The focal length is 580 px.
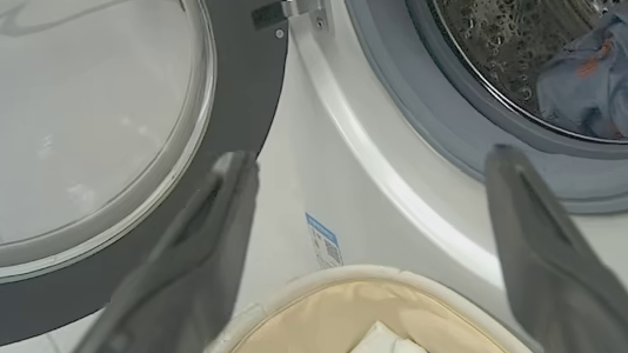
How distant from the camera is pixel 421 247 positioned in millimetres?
544

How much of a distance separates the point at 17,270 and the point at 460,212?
35.1cm

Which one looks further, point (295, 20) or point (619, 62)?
point (295, 20)

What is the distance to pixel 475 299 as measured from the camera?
50.6 centimetres

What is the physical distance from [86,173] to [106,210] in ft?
0.12

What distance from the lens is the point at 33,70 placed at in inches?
16.63

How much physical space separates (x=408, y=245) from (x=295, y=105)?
191 millimetres

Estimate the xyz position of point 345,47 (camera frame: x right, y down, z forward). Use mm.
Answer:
(28, -119, 528)

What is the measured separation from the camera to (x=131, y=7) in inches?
17.20

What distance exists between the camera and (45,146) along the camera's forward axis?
45.0cm

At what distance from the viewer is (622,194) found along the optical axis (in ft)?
1.16

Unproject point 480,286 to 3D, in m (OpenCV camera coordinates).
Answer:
(0.138, 0.091, 0.491)

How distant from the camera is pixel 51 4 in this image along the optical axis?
16.03 inches

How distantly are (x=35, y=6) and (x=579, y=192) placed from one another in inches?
15.54

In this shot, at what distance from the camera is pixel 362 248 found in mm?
656

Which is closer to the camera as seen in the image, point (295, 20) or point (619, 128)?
point (619, 128)

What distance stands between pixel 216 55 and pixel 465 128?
218 mm

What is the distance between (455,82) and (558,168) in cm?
13.8

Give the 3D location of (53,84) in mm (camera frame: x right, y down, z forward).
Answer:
(-190, -68, 434)

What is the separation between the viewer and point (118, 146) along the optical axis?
1.577ft
